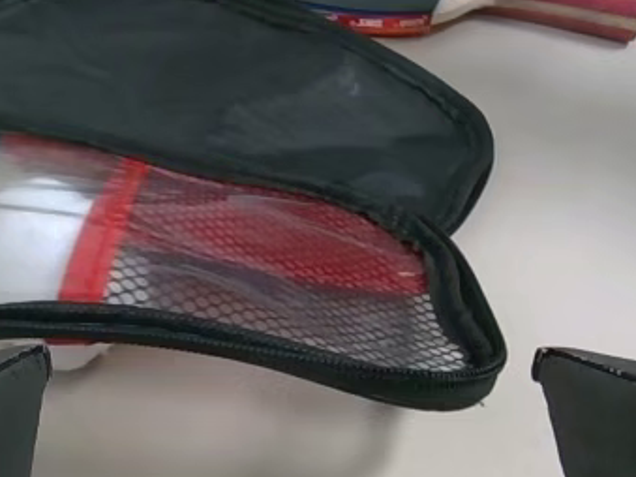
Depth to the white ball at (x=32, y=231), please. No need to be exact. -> 8 inches
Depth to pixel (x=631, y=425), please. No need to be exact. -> 3 inches
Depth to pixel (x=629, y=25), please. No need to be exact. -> 17 inches
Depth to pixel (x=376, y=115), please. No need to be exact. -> 14 inches
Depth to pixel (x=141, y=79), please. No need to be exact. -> 14 inches
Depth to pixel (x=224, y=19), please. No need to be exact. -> 16 inches
